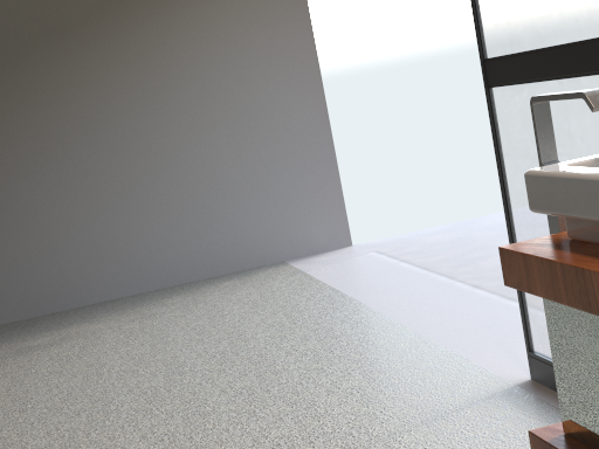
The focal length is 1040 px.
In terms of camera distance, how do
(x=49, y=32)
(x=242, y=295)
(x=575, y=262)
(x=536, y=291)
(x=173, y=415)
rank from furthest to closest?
1. (x=49, y=32)
2. (x=242, y=295)
3. (x=173, y=415)
4. (x=536, y=291)
5. (x=575, y=262)

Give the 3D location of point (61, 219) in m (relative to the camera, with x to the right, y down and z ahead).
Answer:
(-1.55, -0.03, 6.70)

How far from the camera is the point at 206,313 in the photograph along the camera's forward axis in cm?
573

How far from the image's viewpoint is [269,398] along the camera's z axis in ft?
12.7

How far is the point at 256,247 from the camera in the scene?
7012mm

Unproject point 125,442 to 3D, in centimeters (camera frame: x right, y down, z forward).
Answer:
(-62, 78, 366)

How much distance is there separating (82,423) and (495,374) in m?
1.59

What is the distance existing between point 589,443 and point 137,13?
5244 mm

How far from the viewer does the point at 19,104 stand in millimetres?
6584

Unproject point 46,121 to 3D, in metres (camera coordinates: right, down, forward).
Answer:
(-1.63, -0.67, 6.63)

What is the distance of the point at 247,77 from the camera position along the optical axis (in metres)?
6.91

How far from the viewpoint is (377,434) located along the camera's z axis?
3.27m

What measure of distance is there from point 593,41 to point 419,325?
207 centimetres

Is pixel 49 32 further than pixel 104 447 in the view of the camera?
Yes

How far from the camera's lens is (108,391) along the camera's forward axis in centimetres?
443

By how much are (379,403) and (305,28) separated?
154 inches

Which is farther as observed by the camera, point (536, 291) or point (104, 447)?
point (104, 447)

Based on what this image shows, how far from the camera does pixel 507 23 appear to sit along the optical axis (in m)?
5.53

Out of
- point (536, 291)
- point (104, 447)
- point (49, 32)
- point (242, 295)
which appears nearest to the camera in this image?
point (536, 291)

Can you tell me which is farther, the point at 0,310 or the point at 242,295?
the point at 0,310

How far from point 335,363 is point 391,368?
31 cm

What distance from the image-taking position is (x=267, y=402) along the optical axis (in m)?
3.83

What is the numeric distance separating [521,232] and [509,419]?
6735mm
